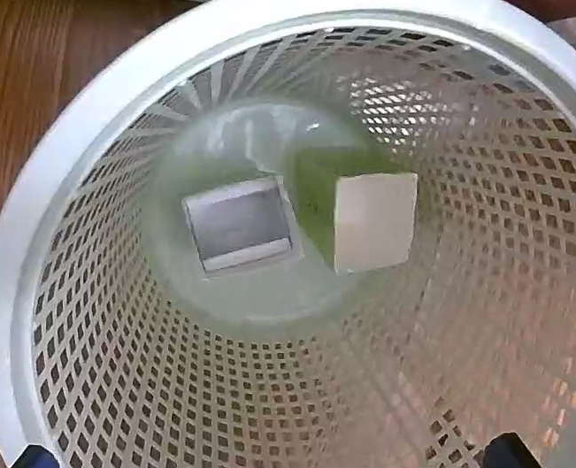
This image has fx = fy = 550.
<question>What depth does the camera see point <37, 276> at?
a) 14.0 cm
b) 23.3 cm
c) 38.8 cm</question>
<answer>a</answer>
<question>How far does point <118, 381> lie from the point of view of this shot?
a) 12.2 cm
b) 23.6 cm
c) 6.3 cm
d) 45.8 cm</question>
<answer>b</answer>
<question>What's the z-distance of point <420, 320> from the camera?
a) 19.1 cm
b) 32.4 cm</question>
<answer>b</answer>
<question>Which is further off, point <460, 368> or point <31, 79>?
a) point <460, 368>
b) point <31, 79></question>
<answer>b</answer>
<question>Judging from the image, how far is point <118, 381> from point <405, 13>?
a) 31.9 cm
b) 7.3 cm
c) 19.6 cm
d) 12.0 cm</question>
<answer>c</answer>
<question>Range to point <405, 13>?
a) 6.8 cm
b) 13.5 cm
c) 26.5 cm
d) 3.5 cm</question>
<answer>b</answer>
